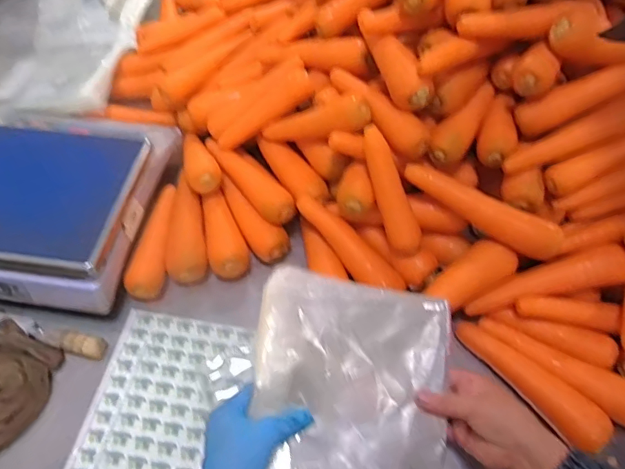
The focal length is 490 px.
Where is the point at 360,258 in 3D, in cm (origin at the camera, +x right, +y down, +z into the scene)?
(6.1, 3.0, 62.5)

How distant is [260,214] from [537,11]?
1.352 feet

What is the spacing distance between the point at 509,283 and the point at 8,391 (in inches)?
23.94

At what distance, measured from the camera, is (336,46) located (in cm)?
67.0

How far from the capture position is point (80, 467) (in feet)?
1.720

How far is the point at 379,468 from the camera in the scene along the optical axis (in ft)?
1.560

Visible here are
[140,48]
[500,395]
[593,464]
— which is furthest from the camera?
[140,48]

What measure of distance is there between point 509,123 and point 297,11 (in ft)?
1.184

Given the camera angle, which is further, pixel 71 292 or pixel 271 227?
pixel 271 227

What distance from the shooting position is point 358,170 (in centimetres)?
60.9

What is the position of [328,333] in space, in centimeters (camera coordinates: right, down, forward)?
(1.5, 9.7, 47.7)

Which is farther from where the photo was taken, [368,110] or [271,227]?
[271,227]

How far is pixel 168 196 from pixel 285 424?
38.5cm

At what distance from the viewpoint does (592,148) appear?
0.618m

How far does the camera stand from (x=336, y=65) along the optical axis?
0.668 metres

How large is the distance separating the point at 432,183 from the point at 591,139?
0.694 ft

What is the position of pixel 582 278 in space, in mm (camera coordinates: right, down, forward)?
(321, 52, 585)

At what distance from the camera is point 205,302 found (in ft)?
2.103

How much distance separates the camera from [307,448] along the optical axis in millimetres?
471

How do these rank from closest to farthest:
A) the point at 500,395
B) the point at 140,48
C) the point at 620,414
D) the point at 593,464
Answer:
the point at 593,464 < the point at 500,395 < the point at 620,414 < the point at 140,48

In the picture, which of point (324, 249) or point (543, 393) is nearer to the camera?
point (543, 393)

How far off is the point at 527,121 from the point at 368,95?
0.201 meters

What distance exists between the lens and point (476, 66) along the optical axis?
2.036ft
